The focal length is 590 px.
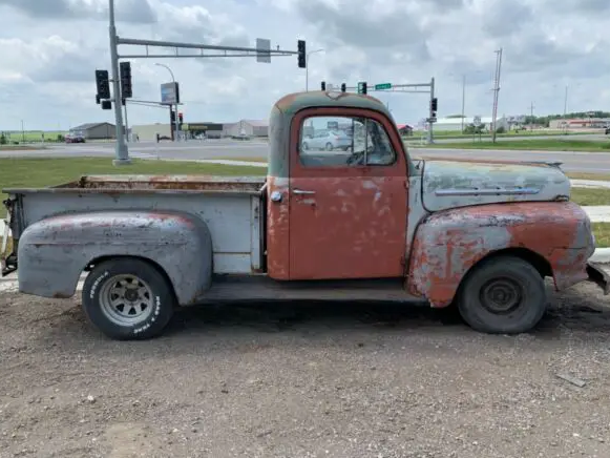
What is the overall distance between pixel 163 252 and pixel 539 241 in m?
3.11

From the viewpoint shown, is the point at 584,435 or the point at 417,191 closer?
the point at 584,435

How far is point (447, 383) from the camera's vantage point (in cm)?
416

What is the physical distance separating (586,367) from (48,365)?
4.09m

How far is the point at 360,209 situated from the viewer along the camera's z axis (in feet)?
16.4

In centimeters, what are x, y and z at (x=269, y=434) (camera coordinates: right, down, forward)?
(-21, 122, 351)

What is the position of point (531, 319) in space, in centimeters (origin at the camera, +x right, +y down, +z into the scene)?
(194, 78, 510)

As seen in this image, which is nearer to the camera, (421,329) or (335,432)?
(335,432)

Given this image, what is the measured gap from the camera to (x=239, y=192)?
5082 millimetres

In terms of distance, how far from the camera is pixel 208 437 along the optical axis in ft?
11.4

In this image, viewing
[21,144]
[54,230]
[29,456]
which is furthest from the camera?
[21,144]

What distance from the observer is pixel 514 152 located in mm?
36153

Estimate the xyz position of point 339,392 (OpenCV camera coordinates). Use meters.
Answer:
(0.24, 1.11, 4.03)

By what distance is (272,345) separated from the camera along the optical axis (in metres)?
4.92

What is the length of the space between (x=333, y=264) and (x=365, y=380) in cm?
118

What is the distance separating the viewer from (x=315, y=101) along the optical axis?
5033 mm

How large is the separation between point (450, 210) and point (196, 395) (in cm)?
259

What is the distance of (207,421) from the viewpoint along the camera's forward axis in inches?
144

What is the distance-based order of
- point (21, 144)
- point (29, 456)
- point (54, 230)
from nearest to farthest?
point (29, 456) < point (54, 230) < point (21, 144)

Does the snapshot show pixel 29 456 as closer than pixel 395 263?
Yes

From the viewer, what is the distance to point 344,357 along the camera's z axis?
4.62 meters

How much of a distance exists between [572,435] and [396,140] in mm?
2618

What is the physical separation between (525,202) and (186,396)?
327cm
